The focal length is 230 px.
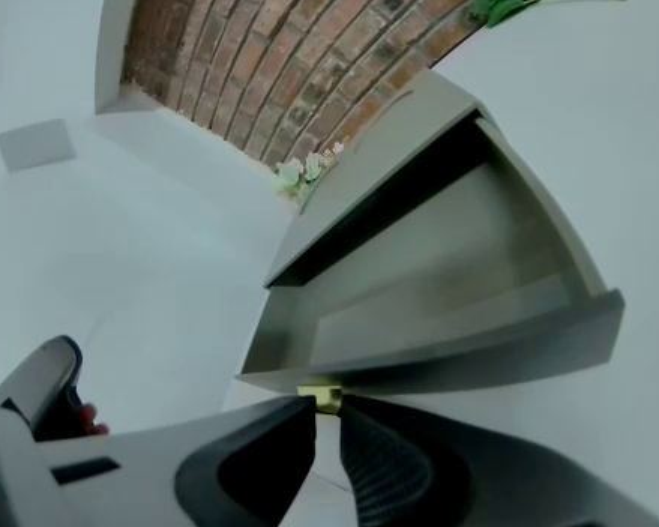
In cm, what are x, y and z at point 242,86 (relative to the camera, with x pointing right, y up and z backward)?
(-21.1, 44.2, -46.9)

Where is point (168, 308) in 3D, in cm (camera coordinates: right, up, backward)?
(-39.7, -10.5, -48.1)

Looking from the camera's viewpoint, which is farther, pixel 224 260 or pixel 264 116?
pixel 224 260

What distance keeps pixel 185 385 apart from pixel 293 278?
17.42 inches

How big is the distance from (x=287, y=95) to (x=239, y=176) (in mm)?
243

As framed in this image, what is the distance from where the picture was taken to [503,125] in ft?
0.448

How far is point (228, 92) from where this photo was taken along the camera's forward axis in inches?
19.02

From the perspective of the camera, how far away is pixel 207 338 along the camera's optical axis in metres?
0.506

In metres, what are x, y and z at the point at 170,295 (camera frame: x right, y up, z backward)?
(-0.401, -0.073, -0.496)

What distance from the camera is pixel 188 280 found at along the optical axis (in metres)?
0.536

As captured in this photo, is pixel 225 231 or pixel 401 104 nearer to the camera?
pixel 401 104

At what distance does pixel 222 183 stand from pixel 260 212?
4.90 inches

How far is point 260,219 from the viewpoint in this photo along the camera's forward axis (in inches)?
22.44

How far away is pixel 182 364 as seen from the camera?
0.446 m

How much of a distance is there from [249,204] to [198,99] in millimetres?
339

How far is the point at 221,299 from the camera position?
0.567 metres

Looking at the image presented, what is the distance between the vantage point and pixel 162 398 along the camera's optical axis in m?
0.387

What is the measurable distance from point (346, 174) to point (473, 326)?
0.540ft

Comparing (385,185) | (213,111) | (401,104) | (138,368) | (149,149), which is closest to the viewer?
(385,185)

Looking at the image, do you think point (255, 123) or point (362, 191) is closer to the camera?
point (362, 191)

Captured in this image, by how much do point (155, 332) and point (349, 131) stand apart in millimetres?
669

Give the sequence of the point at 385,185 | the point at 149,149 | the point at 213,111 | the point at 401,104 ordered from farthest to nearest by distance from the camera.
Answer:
the point at 213,111
the point at 149,149
the point at 401,104
the point at 385,185

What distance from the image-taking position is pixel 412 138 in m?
0.132
